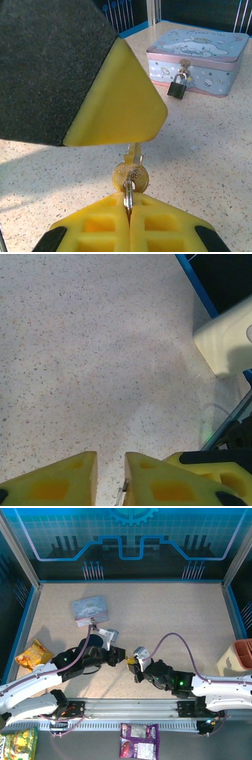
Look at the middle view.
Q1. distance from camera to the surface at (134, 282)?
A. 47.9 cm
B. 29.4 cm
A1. A. 47.9 cm

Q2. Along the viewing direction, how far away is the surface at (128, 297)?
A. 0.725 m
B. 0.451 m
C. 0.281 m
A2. B. 0.451 m

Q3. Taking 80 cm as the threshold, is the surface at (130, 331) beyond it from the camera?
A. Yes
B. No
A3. B. No

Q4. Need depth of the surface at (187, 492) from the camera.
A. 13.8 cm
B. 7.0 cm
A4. B. 7.0 cm

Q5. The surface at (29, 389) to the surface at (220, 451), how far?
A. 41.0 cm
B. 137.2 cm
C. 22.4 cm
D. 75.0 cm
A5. C. 22.4 cm

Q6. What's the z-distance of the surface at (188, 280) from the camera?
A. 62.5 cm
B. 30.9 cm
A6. A. 62.5 cm

